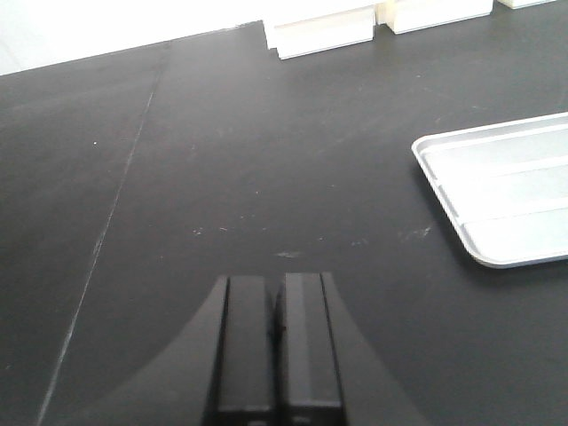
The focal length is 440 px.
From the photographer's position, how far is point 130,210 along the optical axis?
388 mm

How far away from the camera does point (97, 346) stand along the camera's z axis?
0.278 metres

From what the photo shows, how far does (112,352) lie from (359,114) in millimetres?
312

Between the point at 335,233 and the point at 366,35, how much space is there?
0.372m

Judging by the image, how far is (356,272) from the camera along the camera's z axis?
0.285m

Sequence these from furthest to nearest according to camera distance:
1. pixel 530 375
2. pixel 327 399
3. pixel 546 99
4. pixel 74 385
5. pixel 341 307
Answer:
pixel 546 99
pixel 74 385
pixel 530 375
pixel 341 307
pixel 327 399

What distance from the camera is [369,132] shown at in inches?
16.29

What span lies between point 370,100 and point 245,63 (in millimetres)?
228

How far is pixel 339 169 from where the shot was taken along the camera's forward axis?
1.234ft

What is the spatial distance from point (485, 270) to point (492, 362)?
0.202 feet

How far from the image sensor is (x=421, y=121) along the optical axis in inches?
16.21

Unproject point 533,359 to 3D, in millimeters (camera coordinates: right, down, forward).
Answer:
(130, 83, 221)

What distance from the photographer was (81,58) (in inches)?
31.00

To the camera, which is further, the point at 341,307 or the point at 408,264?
the point at 408,264

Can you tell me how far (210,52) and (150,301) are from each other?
48.2 centimetres

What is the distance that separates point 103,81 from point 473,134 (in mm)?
539

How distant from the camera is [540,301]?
245 mm

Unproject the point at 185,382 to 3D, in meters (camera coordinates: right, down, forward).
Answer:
(-0.015, 0.031, 0.072)

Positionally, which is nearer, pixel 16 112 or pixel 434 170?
pixel 434 170

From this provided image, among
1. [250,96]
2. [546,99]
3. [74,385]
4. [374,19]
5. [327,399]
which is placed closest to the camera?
[327,399]

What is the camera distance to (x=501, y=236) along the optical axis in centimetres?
28.3

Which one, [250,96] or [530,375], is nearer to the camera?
[530,375]

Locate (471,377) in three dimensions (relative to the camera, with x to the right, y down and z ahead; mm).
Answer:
(98, 91, 220)
